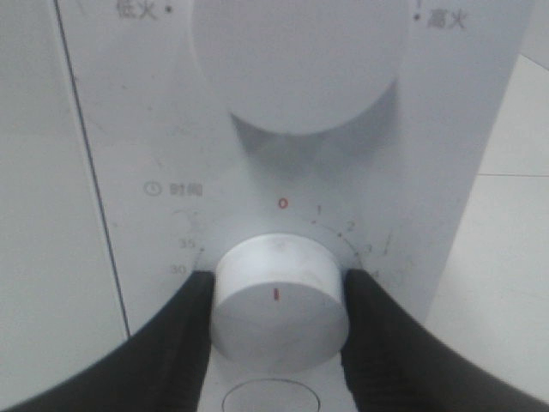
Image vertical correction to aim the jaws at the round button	Down
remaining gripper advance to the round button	1.7 centimeters
